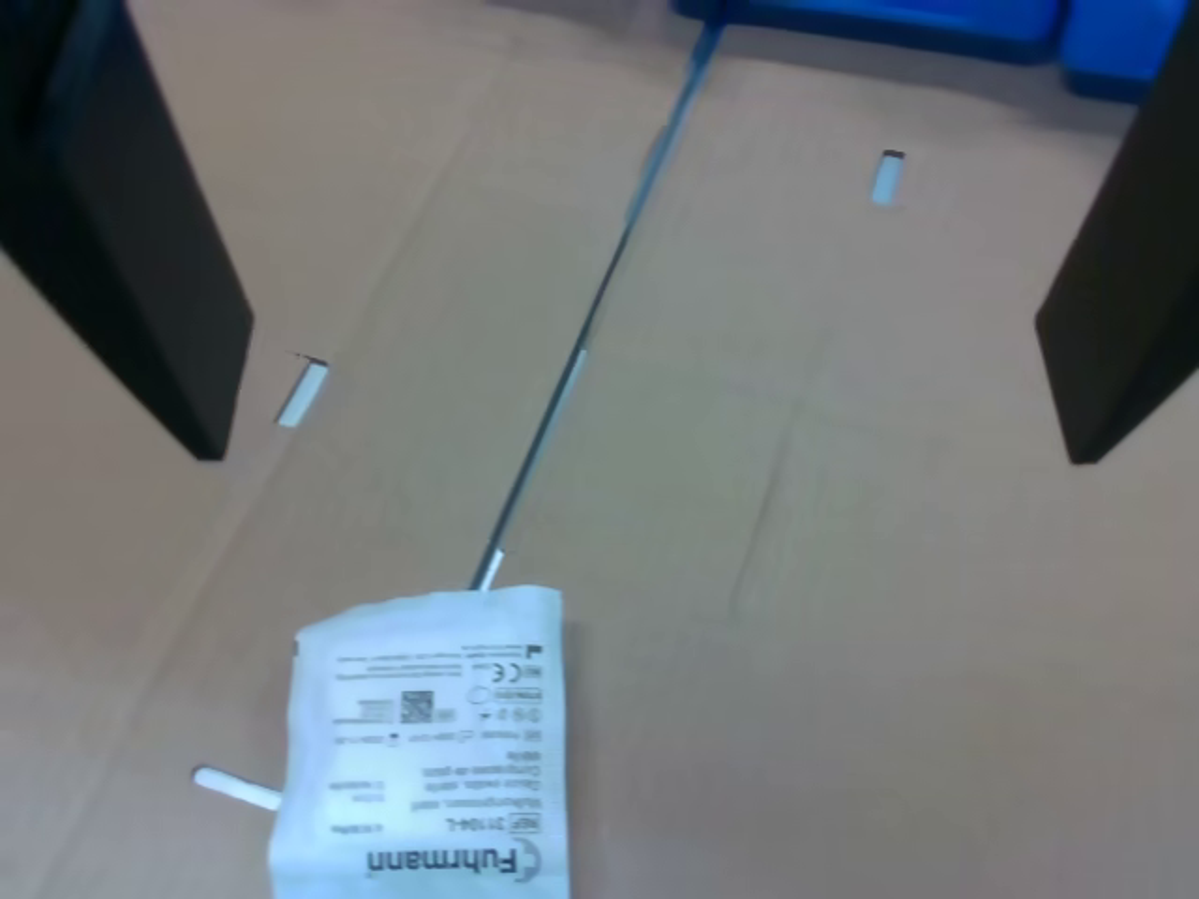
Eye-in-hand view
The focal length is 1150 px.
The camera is 0.309 m above the table.
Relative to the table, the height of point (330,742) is 0.028 m.
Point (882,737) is 0.000 m above the table.
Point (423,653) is 0.029 m above the table.
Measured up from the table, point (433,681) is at 0.029 m.
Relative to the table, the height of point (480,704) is 0.028 m.
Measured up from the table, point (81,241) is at 0.248 m.
